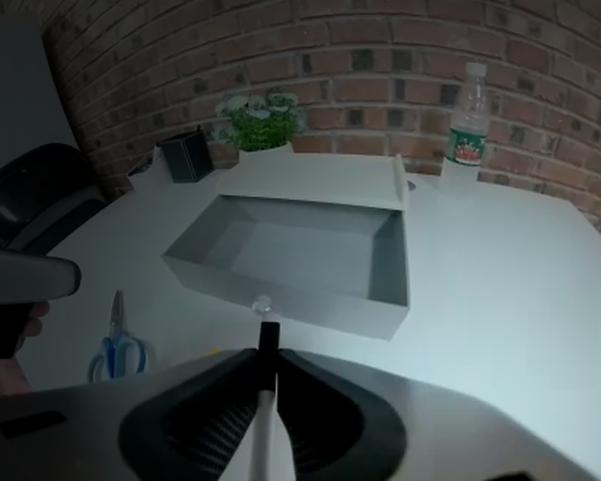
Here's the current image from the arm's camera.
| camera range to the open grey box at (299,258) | 26.4 centimetres |
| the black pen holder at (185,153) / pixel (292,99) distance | 27.7 centimetres |
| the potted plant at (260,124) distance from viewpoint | 37.3 centimetres |
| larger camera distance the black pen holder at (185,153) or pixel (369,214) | the black pen holder at (185,153) |
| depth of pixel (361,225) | 27.5 centimetres |
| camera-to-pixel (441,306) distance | 20.4 centimetres |
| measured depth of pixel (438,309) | 20.3 centimetres |
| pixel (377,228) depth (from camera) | 27.1 centimetres |
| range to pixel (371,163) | 30.9 centimetres |
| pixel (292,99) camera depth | 42.2 centimetres |
